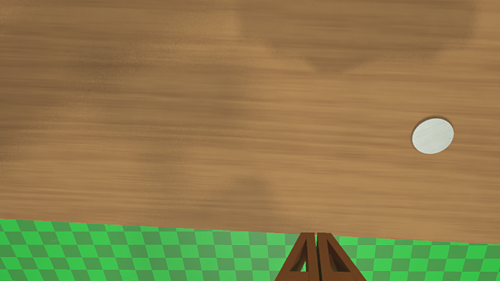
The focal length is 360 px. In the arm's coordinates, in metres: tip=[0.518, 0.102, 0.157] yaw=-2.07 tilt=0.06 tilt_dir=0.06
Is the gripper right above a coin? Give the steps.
Coin: at (432, 135)
Going straight down, the gripper lands at: (307, 115)
Error right in the picture ~ 0.070 m
Error up in the picture ~ -0.011 m
Picture right, in the arm's axes = (cos(yaw), sin(yaw)) = (cos(-2.07), sin(-2.07)) = (-0.479, -0.878)
Picture up, in the arm's axes = (-sin(yaw), cos(yaw)) = (0.878, -0.479)
Move = error right * picture right + error up * picture up = 0.070 * (-0.479, -0.878) + (-0.011) * (0.878, -0.479) = (-0.043, -0.056) m
New position = tip + move = (0.518, 0.102) + (-0.043, -0.056) = (0.475, 0.046) m
Distance to move = sqrt((-0.043)**2 + (-0.056)**2) = 0.071 m
Lined up (within 0.02 m)? 0.071 >= 0.02, so no
